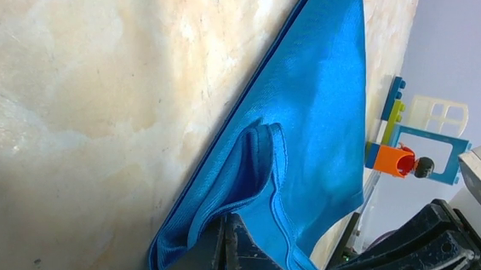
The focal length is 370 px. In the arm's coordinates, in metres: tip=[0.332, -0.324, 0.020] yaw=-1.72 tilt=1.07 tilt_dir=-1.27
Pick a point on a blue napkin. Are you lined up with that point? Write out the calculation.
Blue napkin: at (302, 127)
Spot straight below the gripper: (210, 217)
Gap right in the image: about 0.082 m
Gap up in the image: about 0.015 m
Image right, in the arm's axes = (cos(yaw), sin(yaw)) = (cos(-1.72), sin(-1.72)) = (-0.149, -0.989)
Image up, in the arm's axes = (-sin(yaw), cos(yaw)) = (0.989, -0.149)
Move = gap right * image right + gap up * image up = 0.082 * (-0.149, -0.989) + 0.015 * (0.989, -0.149) = (0.003, -0.083) m
New position = tip + move = (0.332, -0.324) + (0.003, -0.083) = (0.335, -0.407) m
Distance to move = sqrt(0.003^2 + (-0.083)^2) = 0.083 m
Lined up (within 0.02 m)? 0.083 >= 0.02, so no
